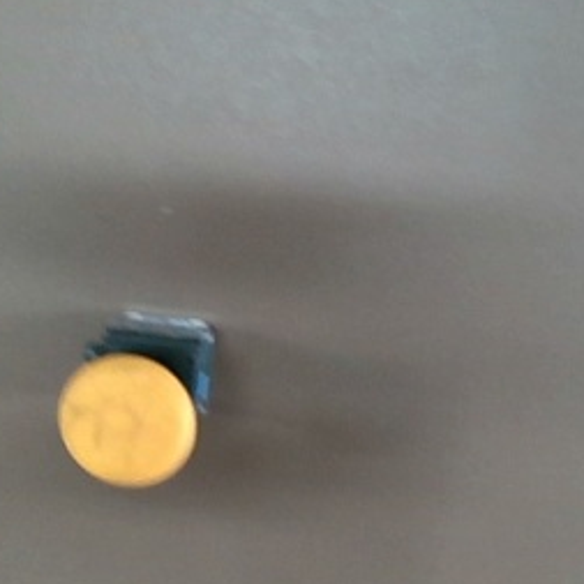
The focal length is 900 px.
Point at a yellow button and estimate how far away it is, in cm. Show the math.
Pixel: (130, 421)
Edges: (58, 420), (197, 420)
Apparent size = 197 - 58 = 139 px
True size: about 4.0 cm
Distance = focal length * true size / apparent size = 900 * 4.0 / 139 = 25.9 cm
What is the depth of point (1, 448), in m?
0.341
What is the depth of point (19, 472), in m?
0.343
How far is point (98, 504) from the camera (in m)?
0.346
